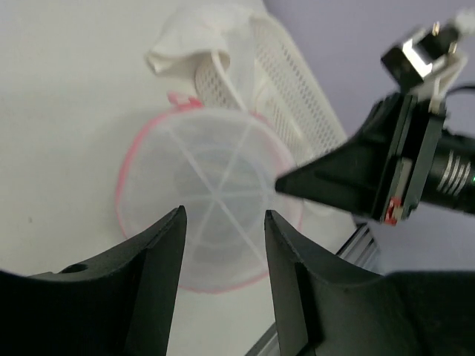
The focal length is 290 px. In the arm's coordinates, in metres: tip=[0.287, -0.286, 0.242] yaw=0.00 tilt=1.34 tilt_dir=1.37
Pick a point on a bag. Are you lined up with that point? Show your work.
Bag: pixel (215, 159)
Where the gripper would land if it went straight down: (91, 254)
Offset right in the picture: about 0.035 m
Offset up in the picture: about 0.063 m
Picture right, in the arm's axes = (cos(yaw), sin(yaw)) = (cos(0.00), sin(0.00)) = (1.000, 0.000)
Picture up, in the arm's axes = (-sin(yaw), cos(yaw)) = (0.000, 1.000)
Move = offset right * picture right + offset up * picture up = 0.035 * (1.000, 0.000) + 0.063 * (0.000, 1.000) = (0.035, 0.063) m
New position = tip + move = (0.287, -0.286) + (0.035, 0.063) = (0.322, -0.223) m
Distance to move = sqrt(0.035^2 + 0.063^2) = 0.072 m
Lined up (within 0.02 m)? 0.072 >= 0.02, so no
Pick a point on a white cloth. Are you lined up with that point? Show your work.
White cloth: pixel (200, 37)
Where the gripper would land if it went straight down: (91, 254)
Offset right in the picture: about 0.063 m
Offset up in the picture: about 0.293 m
Picture right, in the arm's axes = (cos(yaw), sin(yaw)) = (cos(0.00), sin(0.00)) = (1.000, 0.000)
Picture up, in the arm's axes = (-sin(yaw), cos(yaw)) = (0.000, 1.000)
Move = offset right * picture right + offset up * picture up = 0.063 * (1.000, 0.000) + 0.293 * (0.000, 1.000) = (0.063, 0.293) m
New position = tip + move = (0.287, -0.286) + (0.063, 0.293) = (0.350, 0.007) m
Distance to move = sqrt(0.063^2 + 0.293^2) = 0.300 m
Lined up (within 0.02 m)? 0.300 >= 0.02, so no
